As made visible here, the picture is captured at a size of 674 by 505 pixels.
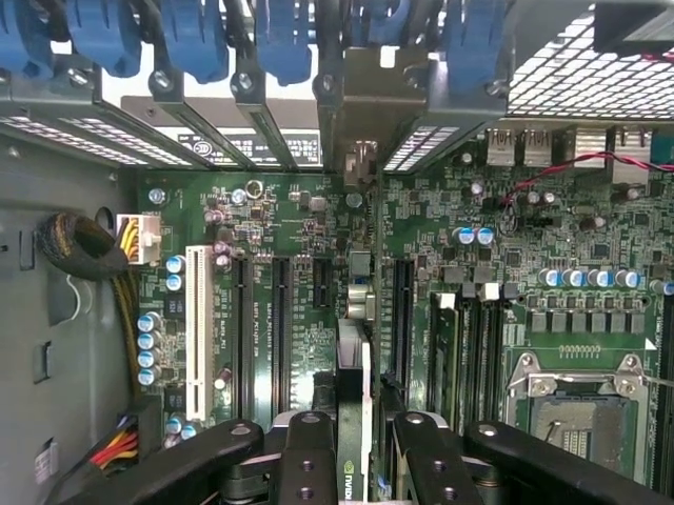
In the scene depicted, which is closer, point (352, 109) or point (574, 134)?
point (352, 109)

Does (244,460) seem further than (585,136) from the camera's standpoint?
No

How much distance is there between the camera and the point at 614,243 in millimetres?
214

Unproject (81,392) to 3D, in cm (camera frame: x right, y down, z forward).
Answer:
(-11.1, 5.9, 17.9)

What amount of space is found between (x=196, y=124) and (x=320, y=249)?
10.1cm

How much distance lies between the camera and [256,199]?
0.692ft

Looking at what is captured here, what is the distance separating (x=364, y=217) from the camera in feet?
0.697

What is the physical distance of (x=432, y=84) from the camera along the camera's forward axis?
0.101 metres

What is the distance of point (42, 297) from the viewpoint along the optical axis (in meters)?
0.154

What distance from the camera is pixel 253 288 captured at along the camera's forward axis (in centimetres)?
21.2

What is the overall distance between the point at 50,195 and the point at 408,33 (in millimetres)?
142

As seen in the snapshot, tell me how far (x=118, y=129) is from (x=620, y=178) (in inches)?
8.02

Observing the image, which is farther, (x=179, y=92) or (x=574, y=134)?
(x=574, y=134)

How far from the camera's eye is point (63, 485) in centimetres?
15.9

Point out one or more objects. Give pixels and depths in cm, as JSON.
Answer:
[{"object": "motherboard", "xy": [305, 221], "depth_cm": 21.2}]

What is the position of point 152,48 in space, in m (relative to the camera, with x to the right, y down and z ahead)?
(-0.043, -0.049, 0.097)

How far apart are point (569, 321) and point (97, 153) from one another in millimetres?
236

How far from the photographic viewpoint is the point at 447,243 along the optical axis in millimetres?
213
